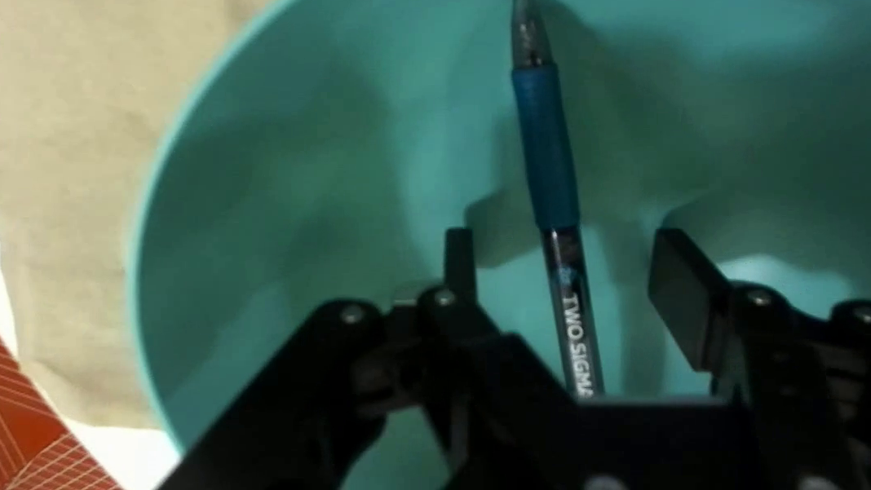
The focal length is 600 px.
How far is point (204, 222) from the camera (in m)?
0.11
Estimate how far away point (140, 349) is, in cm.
11.1
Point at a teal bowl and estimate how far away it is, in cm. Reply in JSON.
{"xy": [758, 26], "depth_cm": 12.0}
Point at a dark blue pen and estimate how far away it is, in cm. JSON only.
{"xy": [536, 79], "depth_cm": 13.6}
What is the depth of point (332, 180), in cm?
14.9
